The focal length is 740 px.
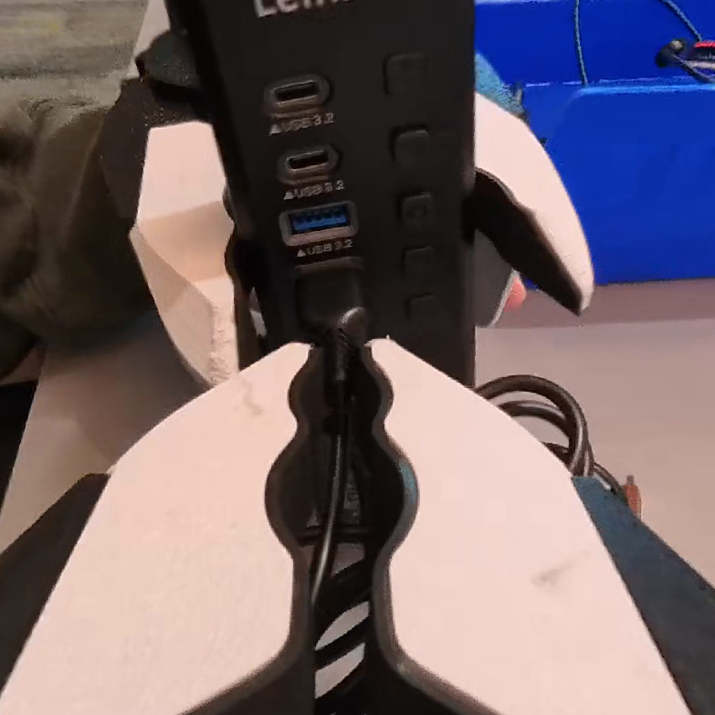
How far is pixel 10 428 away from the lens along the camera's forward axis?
0.324 meters

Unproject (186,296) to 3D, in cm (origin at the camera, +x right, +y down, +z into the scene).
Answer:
(-3.6, -1.2, 15.5)

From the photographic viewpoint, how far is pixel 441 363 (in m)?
0.179

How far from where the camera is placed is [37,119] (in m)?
0.298

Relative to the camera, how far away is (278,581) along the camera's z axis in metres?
0.078

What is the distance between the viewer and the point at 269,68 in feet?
0.440

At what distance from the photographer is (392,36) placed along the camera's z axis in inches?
5.33

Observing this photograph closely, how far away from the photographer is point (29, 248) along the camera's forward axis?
0.993 feet

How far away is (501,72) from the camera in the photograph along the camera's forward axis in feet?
1.532

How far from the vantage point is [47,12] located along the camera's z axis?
2270 millimetres
